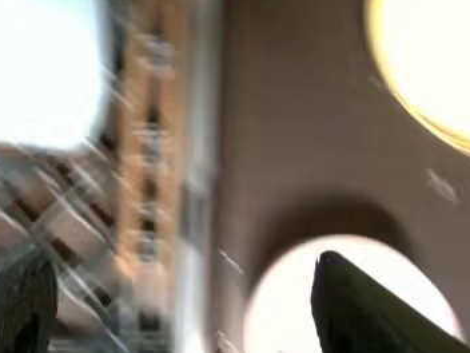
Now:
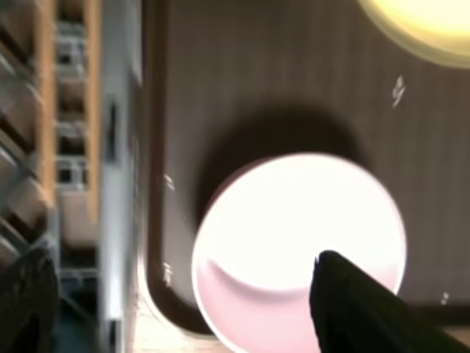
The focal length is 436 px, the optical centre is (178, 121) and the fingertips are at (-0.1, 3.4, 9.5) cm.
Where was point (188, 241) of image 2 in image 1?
[242, 310]
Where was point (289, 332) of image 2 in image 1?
out of view
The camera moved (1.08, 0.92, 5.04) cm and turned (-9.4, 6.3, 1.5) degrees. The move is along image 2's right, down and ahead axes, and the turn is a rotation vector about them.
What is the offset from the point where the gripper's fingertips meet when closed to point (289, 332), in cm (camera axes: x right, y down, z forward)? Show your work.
Match in image 1: out of view, so can't triangulate
Depth ≈ 26.4 cm
Right of the camera = (x - centre x) * depth / focal length = (289 - 178) * 26.4 / 436 = 6.7 cm
Down from the camera = (y - centre y) * depth / focal length = (332 - 121) * 26.4 / 436 = 12.8 cm
Offset = (right, down, depth) - fingertips = (6.7, 12.8, 26.4) - (-0.1, 3.4, 9.5) = (6.8, 9.4, 16.9) cm
Between the fingers? no
